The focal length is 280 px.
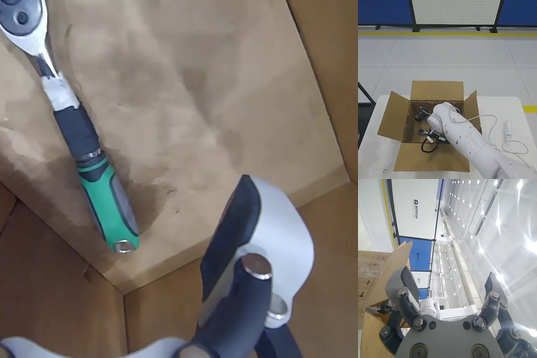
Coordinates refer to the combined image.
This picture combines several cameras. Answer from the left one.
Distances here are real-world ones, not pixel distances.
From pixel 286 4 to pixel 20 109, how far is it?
0.176 metres

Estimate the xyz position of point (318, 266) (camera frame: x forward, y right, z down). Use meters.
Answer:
(0.225, 0.096, 0.062)

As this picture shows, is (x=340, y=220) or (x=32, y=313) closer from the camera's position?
(x=32, y=313)

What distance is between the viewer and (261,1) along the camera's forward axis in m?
0.170

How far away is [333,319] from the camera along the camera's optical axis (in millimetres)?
197

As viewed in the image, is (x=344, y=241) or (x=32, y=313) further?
(x=344, y=241)

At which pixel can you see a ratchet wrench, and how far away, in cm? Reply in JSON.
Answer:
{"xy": [34, 53], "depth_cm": 13.1}

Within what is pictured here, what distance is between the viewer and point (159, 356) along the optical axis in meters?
0.064

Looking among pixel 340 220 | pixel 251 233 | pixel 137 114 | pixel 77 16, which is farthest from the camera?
pixel 340 220

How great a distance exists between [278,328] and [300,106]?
165 millimetres

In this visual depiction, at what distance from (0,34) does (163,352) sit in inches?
6.66

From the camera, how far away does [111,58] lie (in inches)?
6.30

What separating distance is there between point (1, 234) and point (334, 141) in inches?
9.89

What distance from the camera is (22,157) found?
0.573ft

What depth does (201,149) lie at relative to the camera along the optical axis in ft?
0.700

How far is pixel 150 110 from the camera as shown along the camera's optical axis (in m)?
0.186

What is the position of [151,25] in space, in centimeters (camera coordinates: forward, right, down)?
(15.7, -1.5, -8.9)

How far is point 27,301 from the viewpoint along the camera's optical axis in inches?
6.20
